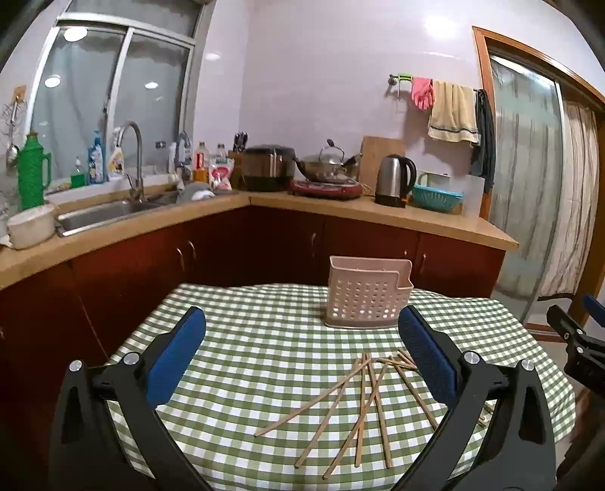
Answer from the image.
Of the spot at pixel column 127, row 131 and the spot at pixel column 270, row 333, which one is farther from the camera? spot at pixel column 127, row 131
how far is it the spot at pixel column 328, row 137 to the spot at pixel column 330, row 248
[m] 0.801
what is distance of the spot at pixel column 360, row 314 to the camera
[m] 0.469
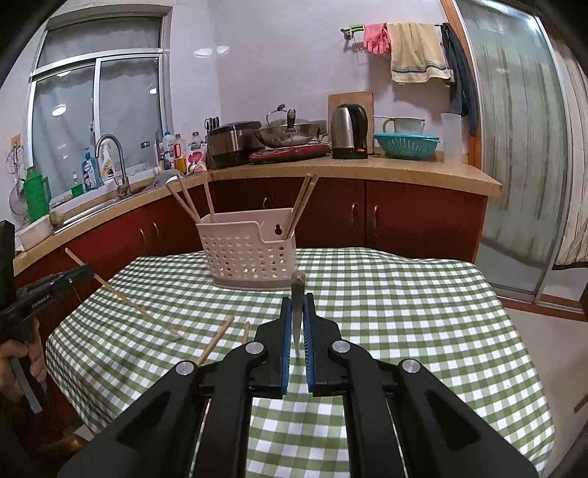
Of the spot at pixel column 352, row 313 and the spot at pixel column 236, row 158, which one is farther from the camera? spot at pixel column 236, row 158
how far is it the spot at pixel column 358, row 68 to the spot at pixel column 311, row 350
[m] 1.314
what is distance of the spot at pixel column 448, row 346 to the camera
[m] 0.252
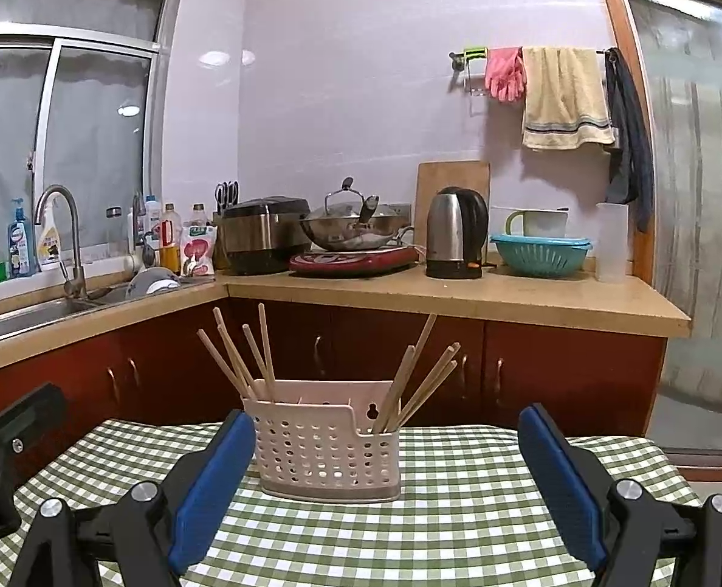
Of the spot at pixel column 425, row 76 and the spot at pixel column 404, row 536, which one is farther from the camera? spot at pixel column 425, row 76
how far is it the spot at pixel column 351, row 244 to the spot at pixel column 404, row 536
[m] 0.804
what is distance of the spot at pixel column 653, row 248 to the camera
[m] 0.879
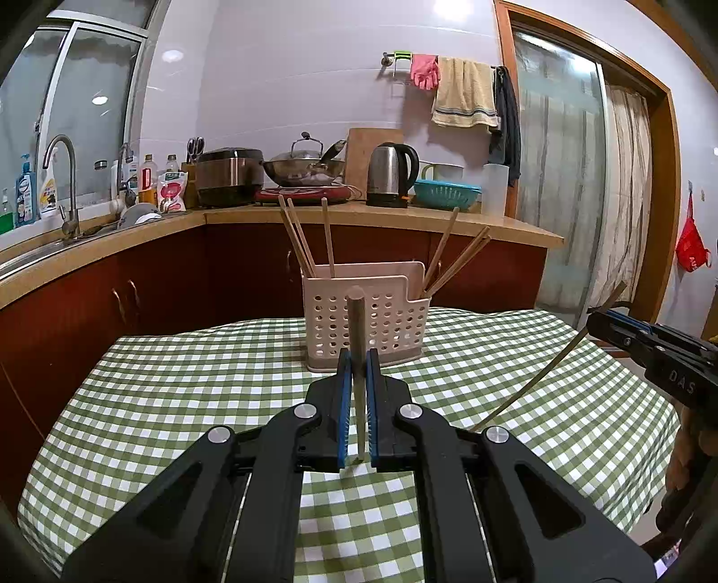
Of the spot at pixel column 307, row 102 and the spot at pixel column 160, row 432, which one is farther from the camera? spot at pixel column 307, row 102
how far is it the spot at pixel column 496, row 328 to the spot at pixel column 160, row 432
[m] 0.606
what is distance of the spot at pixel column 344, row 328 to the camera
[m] 0.373
